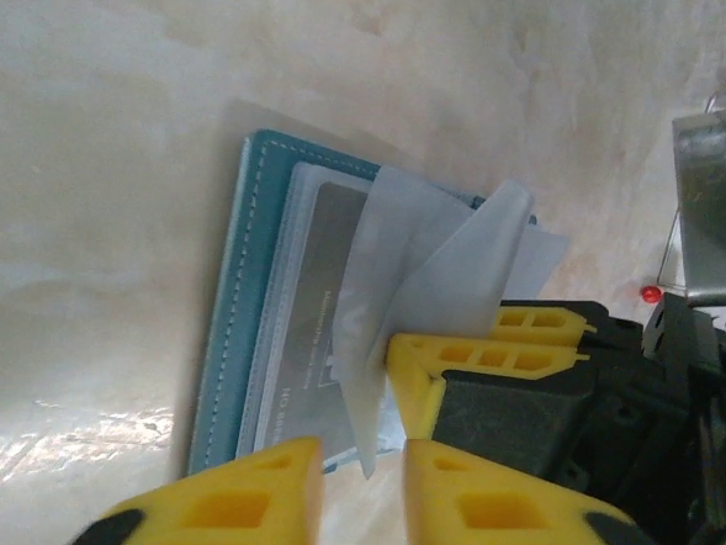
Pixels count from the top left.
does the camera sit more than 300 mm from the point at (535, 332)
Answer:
no
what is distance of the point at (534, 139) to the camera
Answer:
22.3 cm
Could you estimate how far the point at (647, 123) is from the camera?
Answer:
33.1 cm
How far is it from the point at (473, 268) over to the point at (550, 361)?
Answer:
3.7 cm
